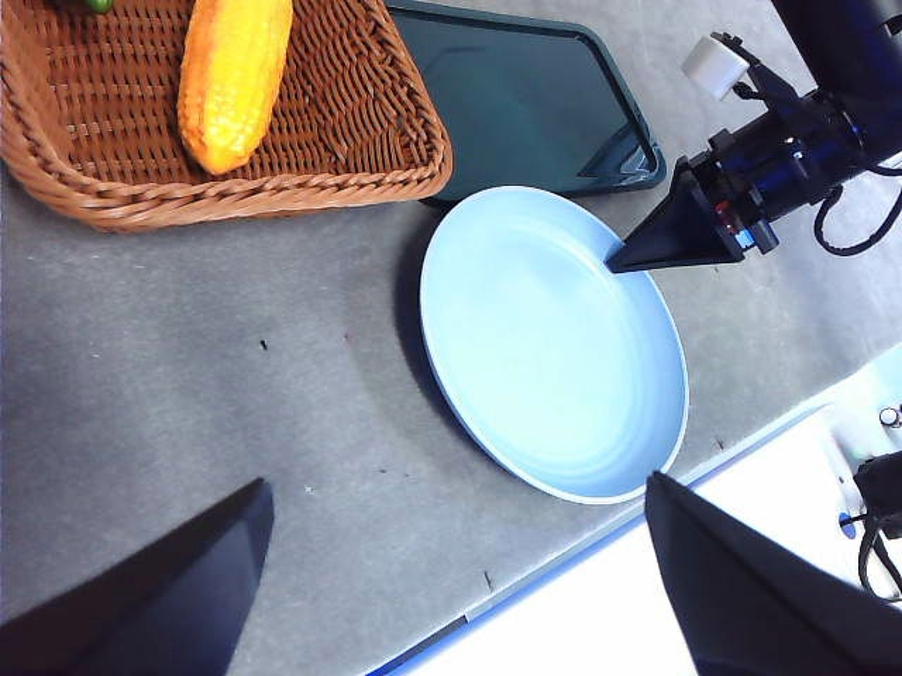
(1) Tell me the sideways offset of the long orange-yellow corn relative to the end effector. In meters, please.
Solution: 0.104 to the left
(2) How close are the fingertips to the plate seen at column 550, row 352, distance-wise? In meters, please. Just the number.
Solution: 0.286
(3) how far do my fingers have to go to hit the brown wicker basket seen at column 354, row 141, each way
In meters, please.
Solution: 0.061 to the left / 0.049 up / 0.269 forward
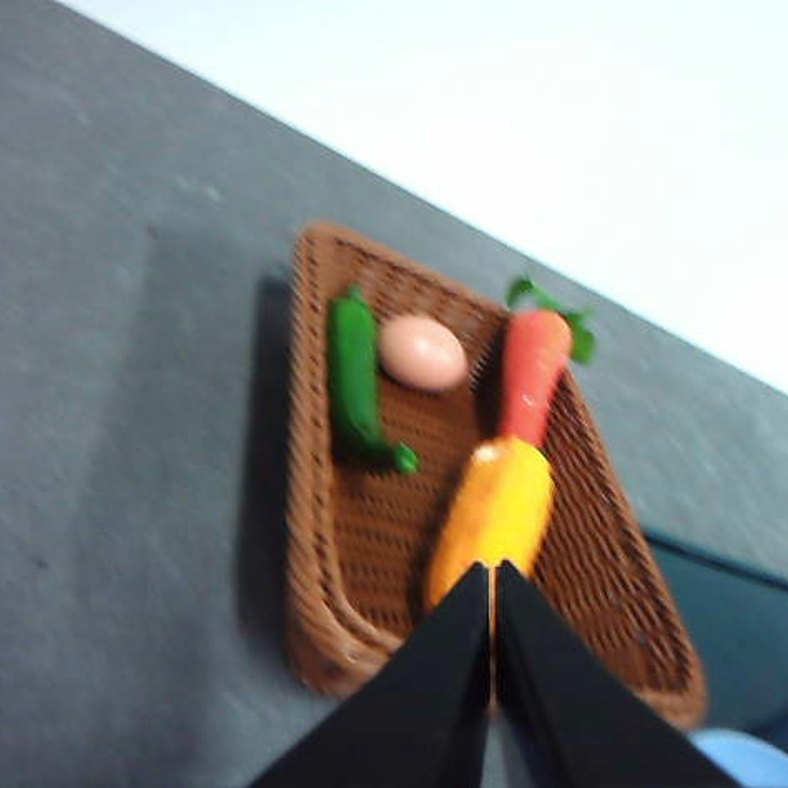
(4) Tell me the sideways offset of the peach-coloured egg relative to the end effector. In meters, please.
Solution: 0.042 to the left
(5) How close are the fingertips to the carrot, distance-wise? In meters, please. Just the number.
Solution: 0.349
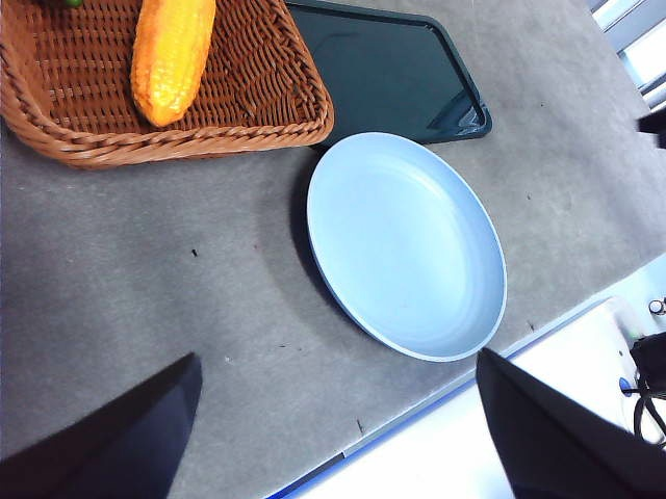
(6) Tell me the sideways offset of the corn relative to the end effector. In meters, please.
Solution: 0.104 to the left
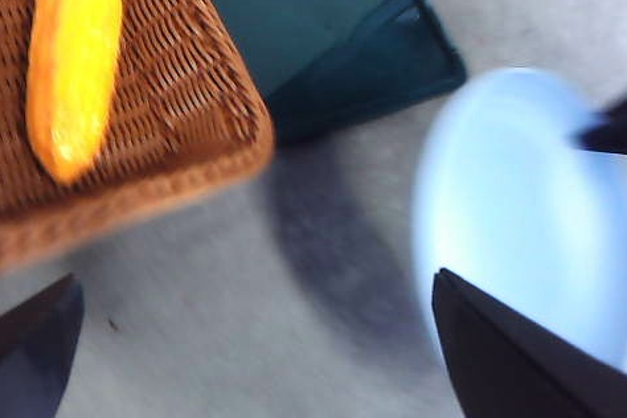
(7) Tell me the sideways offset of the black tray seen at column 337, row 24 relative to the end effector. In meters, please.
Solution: 0.065 to the right
